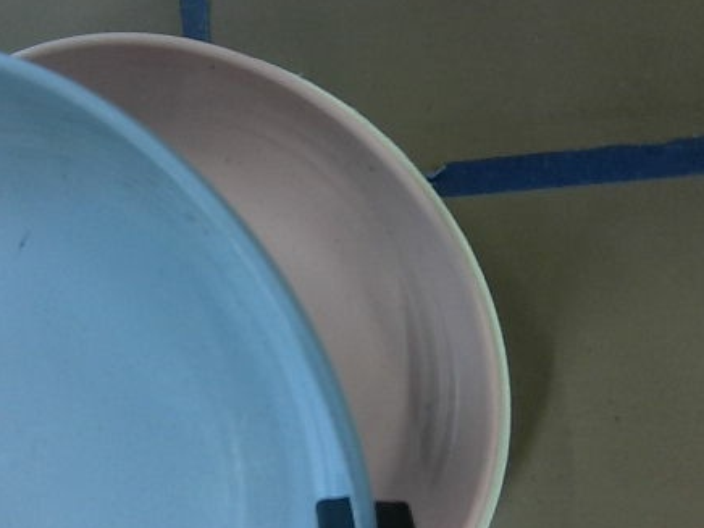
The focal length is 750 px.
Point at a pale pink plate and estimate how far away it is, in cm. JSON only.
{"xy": [367, 246], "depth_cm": 21.4}
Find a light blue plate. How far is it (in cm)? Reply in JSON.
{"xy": [70, 427], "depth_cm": 19.0}
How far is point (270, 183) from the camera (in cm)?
21.8
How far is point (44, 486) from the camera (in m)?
0.197
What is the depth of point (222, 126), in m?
0.214
